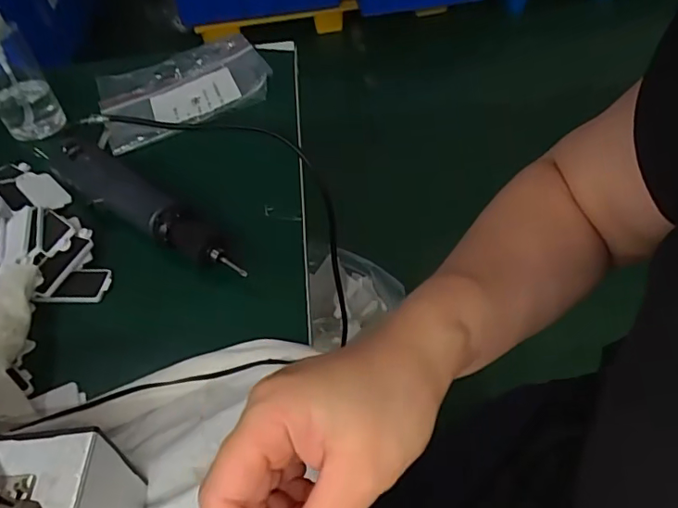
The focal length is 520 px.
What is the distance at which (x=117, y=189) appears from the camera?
0.467m

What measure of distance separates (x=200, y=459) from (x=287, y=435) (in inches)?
5.79

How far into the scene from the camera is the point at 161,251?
44.8cm

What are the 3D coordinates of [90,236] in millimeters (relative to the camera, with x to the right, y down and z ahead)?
(-216, -15, 452)

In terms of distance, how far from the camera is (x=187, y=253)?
438mm

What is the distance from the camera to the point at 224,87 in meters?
0.590

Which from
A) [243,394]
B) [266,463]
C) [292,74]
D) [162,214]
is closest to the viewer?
[266,463]

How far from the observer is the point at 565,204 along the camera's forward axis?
321mm

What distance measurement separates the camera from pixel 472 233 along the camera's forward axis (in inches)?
13.09

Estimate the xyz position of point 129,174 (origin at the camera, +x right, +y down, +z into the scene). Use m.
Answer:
(-0.194, -0.073, 0.482)

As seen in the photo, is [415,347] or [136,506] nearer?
[415,347]

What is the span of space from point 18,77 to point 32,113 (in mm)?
42

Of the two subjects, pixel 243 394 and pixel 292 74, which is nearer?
pixel 243 394

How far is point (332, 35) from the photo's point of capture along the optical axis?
88.25 inches

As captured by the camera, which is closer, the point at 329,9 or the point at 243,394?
the point at 243,394

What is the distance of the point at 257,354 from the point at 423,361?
0.160 m

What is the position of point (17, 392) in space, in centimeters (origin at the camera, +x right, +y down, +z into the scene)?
(-20.9, 9.0, 33.7)

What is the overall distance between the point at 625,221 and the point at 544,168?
78 millimetres

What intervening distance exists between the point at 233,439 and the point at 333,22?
2317 mm

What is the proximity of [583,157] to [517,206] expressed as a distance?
4.9 centimetres

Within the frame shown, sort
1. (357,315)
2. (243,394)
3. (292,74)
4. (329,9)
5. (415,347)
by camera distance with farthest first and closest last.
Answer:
(329,9), (357,315), (292,74), (243,394), (415,347)

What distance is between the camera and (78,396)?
1.183ft

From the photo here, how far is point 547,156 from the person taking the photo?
1.186ft
